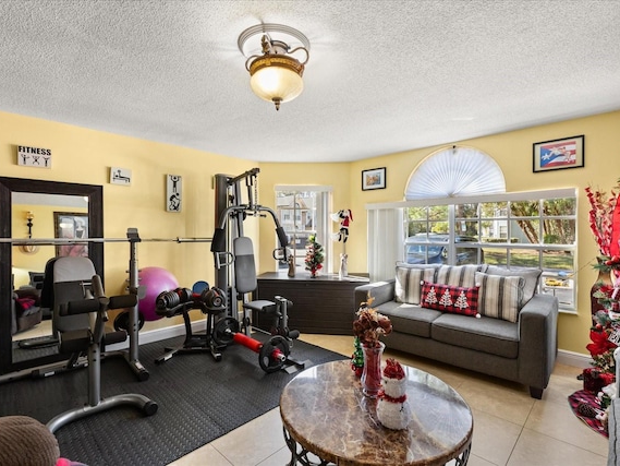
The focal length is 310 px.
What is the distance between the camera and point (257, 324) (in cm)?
423

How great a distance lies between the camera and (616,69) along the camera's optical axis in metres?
2.05

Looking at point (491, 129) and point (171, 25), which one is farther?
point (491, 129)

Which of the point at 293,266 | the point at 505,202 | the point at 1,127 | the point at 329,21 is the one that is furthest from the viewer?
the point at 293,266

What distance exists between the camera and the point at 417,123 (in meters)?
3.10

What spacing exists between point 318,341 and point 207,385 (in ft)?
4.79

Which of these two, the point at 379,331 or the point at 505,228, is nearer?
the point at 379,331

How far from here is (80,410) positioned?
2145mm

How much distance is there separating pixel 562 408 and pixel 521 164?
229cm

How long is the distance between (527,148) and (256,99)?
9.21 ft

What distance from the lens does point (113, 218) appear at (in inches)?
137

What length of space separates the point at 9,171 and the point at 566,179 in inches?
206

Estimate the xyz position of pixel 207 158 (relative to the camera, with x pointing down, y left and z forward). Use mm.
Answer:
(-993, 1370, 4211)

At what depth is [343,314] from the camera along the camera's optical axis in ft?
13.0

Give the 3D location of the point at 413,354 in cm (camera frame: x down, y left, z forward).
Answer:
(123, -105, 315)

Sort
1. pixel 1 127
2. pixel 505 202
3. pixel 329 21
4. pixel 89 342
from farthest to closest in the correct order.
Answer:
pixel 505 202 → pixel 1 127 → pixel 89 342 → pixel 329 21

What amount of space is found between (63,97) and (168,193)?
4.80 feet

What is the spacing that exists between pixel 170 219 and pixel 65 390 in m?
1.97

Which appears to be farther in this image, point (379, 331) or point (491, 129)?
point (491, 129)

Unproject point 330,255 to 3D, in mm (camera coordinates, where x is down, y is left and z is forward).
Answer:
(353, -323, 4800)

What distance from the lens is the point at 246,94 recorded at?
248 centimetres

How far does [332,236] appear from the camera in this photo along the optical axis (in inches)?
177

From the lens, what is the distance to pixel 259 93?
1878 millimetres
